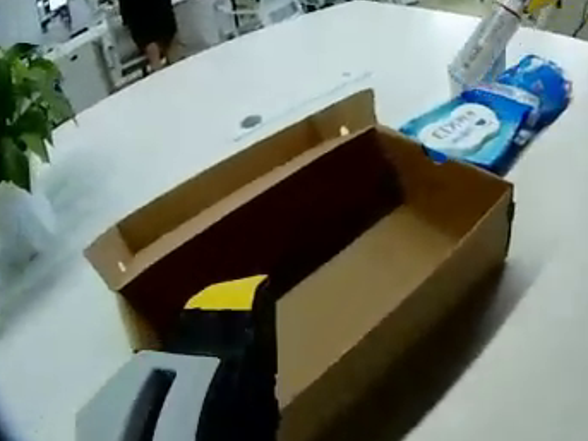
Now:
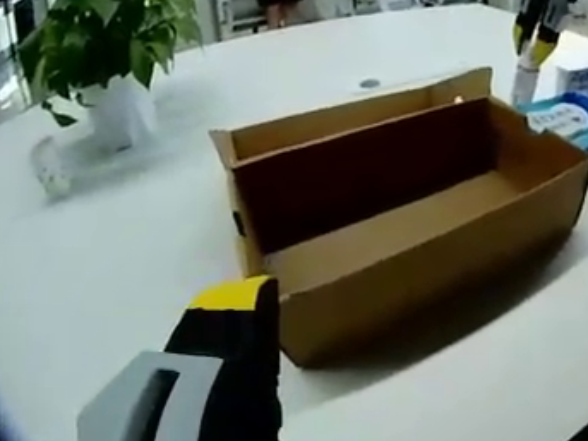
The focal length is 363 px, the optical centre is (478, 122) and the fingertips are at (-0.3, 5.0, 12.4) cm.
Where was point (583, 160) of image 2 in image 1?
[503, 192]
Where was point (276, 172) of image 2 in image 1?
[172, 268]
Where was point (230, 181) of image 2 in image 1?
[120, 303]
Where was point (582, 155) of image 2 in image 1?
[500, 185]
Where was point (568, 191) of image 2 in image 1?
[494, 229]
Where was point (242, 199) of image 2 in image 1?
[140, 319]
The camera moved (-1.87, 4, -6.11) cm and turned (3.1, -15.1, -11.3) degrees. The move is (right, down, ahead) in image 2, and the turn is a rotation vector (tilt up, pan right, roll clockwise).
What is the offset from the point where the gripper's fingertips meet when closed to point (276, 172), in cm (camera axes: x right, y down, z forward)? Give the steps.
Same point in image 1: (172, 268)
Lens distortion: too large to triangulate
Depth ≈ 28.6 cm
Right of the camera ≈ -17.9 cm
Down from the camera ≈ 4.4 cm
From the fingertips = (right, down, depth) - fingertips = (-17.9, 4.4, 28.6) - (-0.3, 5.0, 12.4) = (-17.6, -0.6, 16.2) cm
Is that point where the fingertips would close? no
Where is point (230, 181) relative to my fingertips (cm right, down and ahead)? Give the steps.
Same point in image 1: (120, 303)
Lens distortion: too large to triangulate
Depth ≈ 24.8 cm
Right of the camera ≈ -20.6 cm
Down from the camera ≈ 4.8 cm
From the fingertips = (right, down, depth) - fingertips = (-20.6, 4.8, 24.8) - (-0.3, 5.0, 12.4) = (-20.3, -0.2, 12.4) cm
Is that point where the fingertips would close? no
